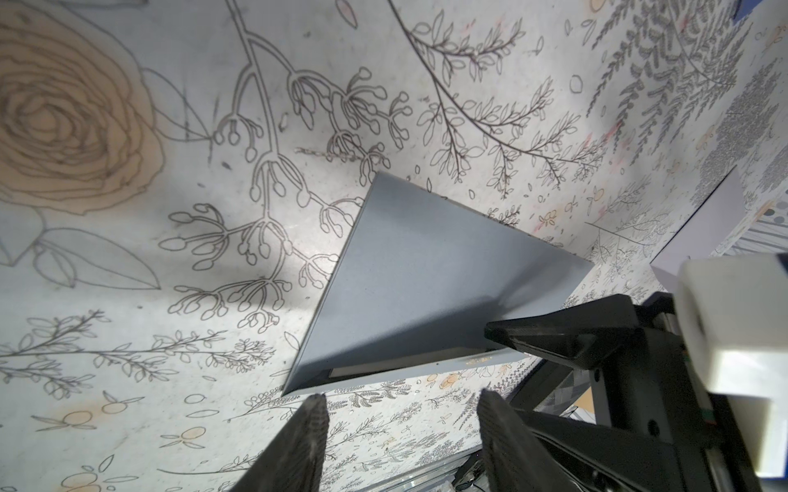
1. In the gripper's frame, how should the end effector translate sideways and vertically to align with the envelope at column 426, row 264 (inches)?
right: 0.5 in, then up: 0.9 in
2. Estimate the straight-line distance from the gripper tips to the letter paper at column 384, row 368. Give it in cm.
6.2 cm
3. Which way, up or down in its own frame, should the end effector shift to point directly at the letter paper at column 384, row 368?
down
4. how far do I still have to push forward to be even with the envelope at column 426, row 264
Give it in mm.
52 mm
